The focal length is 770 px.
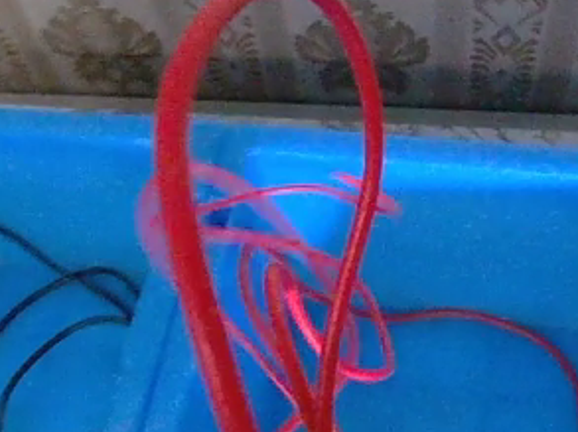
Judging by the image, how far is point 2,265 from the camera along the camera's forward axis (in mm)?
361

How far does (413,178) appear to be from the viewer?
0.824 feet

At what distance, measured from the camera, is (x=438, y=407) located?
12.26 inches

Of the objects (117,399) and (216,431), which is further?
(216,431)

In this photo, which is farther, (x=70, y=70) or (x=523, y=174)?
(x=70, y=70)

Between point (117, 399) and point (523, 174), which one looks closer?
point (117, 399)

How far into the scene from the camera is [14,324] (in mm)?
360

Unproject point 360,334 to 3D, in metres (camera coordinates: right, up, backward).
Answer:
(0.031, -0.050, -0.329)

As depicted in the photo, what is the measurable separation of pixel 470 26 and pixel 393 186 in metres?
0.147

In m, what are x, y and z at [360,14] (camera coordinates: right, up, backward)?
(0.035, 0.098, -0.373)

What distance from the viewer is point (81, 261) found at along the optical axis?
35.6 cm

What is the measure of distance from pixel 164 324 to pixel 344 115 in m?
0.220

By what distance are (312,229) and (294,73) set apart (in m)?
0.156

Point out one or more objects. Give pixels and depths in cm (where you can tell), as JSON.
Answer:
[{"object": "blue bin", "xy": [505, 233], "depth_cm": 26.6}, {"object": "red cable", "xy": [212, 328]}]

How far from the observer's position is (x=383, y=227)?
0.918 feet

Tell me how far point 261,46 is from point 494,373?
0.202 meters

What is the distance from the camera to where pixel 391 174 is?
0.826 ft

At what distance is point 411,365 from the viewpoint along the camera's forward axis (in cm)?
32.2
